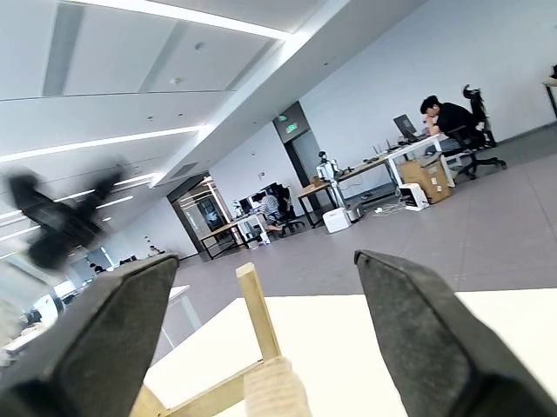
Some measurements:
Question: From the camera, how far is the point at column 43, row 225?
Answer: 28.9 centimetres

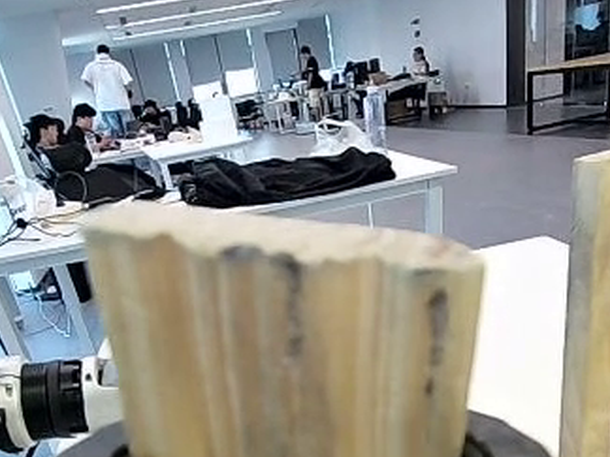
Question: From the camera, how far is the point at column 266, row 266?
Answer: 6.6 centimetres

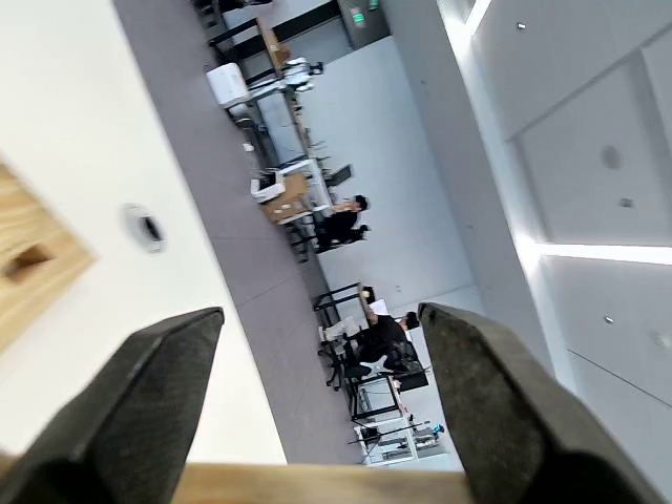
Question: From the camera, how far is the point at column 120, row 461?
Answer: 5.6 centimetres

